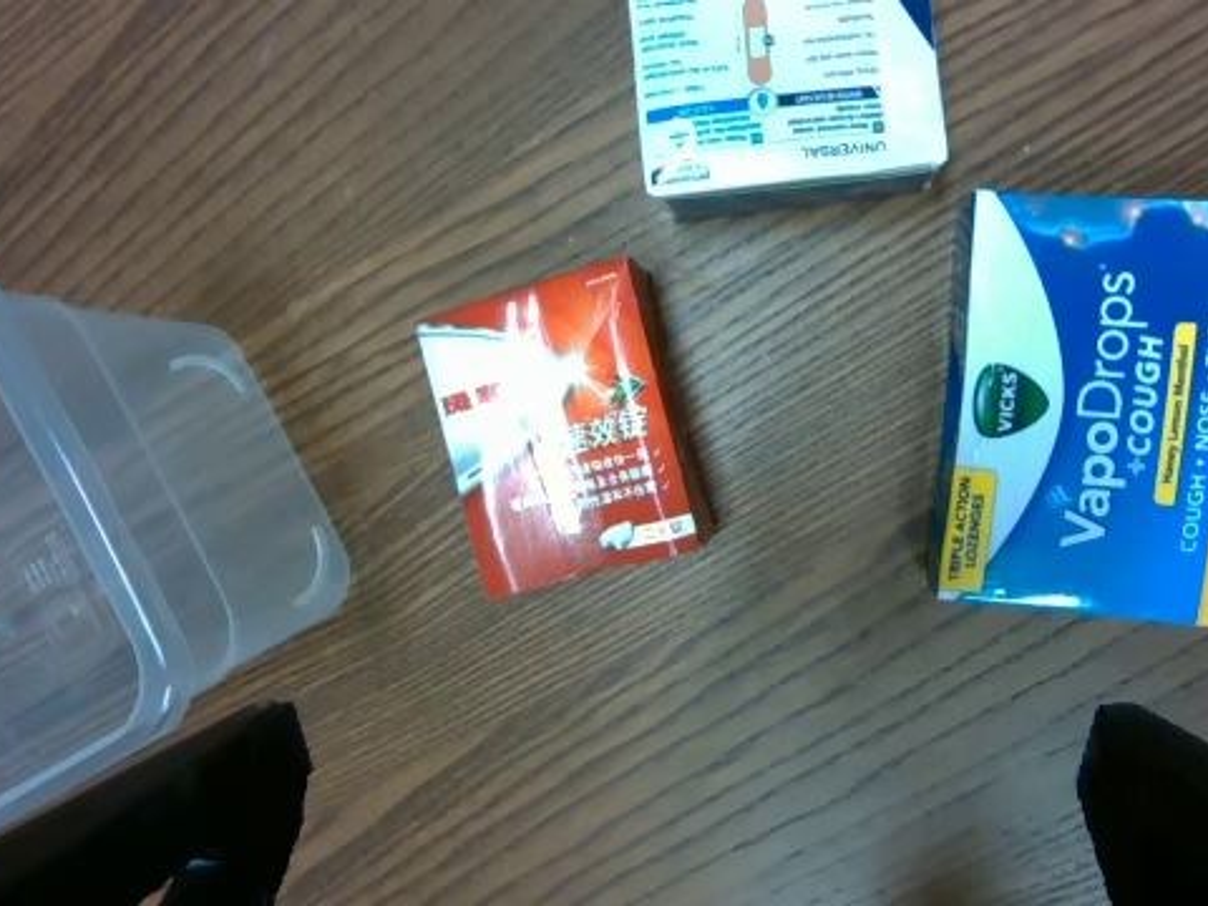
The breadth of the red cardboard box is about 70 mm.
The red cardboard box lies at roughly 237 mm from the camera.
